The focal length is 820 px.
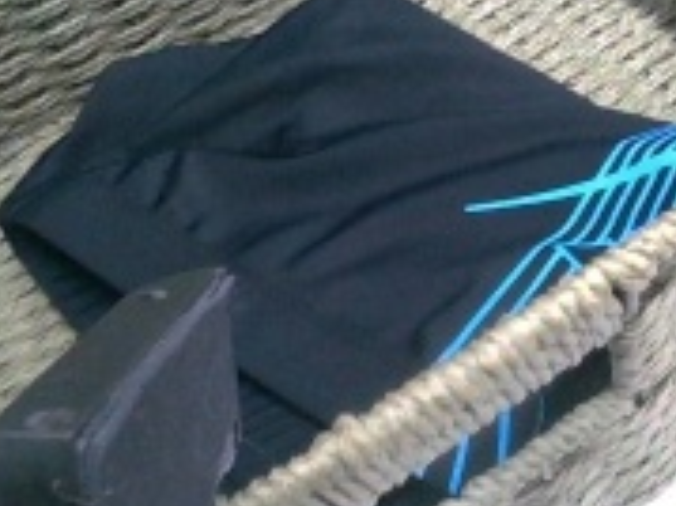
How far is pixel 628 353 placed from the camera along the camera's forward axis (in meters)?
0.14

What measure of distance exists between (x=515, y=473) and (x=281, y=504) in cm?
5.8

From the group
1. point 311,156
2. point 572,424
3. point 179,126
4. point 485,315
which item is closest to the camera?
point 572,424

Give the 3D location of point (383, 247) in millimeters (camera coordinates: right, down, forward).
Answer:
(14, -2, 248)

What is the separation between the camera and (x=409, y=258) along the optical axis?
0.791ft

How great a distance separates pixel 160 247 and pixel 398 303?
7.6 cm

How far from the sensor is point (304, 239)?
0.26 meters

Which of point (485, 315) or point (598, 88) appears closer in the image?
point (485, 315)

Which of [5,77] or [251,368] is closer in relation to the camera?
[251,368]

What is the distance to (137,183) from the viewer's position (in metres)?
0.28

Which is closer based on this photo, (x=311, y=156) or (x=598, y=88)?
(x=311, y=156)

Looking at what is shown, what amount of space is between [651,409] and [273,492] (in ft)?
0.28

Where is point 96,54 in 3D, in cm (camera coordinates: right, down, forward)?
(-9.4, -7.9, 34.5)

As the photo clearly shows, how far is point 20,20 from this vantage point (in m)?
0.32

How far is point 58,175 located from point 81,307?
4.4 cm

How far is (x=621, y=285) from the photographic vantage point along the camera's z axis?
0.12m

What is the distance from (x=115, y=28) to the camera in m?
0.34

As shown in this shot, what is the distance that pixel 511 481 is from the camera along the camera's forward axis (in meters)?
0.16

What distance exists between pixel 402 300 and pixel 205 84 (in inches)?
4.73

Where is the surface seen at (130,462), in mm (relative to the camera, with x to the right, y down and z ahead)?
(-17, 18, 71)

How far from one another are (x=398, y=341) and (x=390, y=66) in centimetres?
11.7

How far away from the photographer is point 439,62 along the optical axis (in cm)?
29.6

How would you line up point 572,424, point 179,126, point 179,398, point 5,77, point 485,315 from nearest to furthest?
point 179,398 → point 572,424 → point 485,315 → point 179,126 → point 5,77
